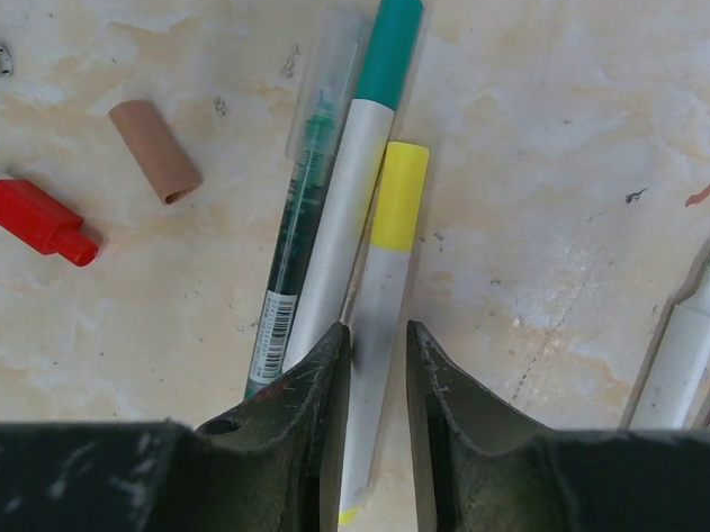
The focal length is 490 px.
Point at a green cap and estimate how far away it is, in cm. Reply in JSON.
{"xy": [393, 39], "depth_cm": 13.3}
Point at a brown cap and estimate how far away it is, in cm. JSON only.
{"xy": [161, 158], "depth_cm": 14.5}
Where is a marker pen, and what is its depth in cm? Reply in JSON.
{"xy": [684, 351], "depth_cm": 14.3}
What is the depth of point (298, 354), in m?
0.149
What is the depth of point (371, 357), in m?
0.148
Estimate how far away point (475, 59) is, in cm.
13.9
